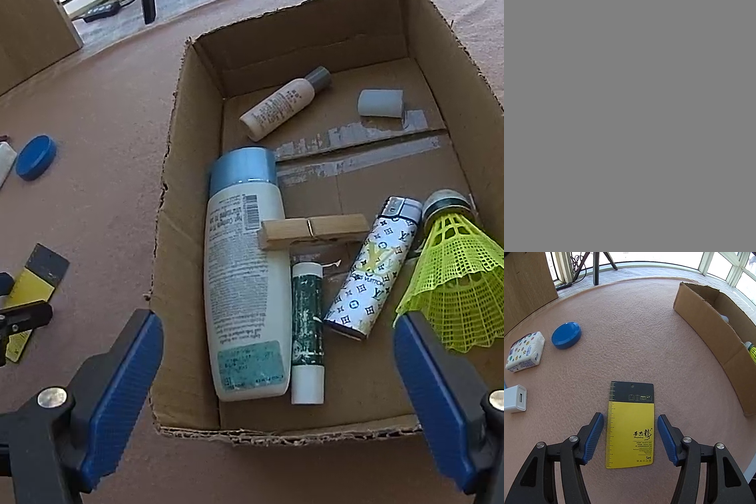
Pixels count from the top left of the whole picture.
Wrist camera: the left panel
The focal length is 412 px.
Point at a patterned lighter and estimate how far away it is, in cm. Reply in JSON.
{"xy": [373, 273], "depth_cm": 19.5}
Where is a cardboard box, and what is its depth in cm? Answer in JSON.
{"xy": [174, 213], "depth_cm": 20.9}
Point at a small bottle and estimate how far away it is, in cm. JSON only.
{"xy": [283, 103], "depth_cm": 26.9}
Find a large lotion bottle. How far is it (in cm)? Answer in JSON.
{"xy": [243, 278], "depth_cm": 19.8}
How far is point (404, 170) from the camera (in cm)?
24.1
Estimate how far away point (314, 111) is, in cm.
28.3
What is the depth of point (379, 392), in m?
0.179
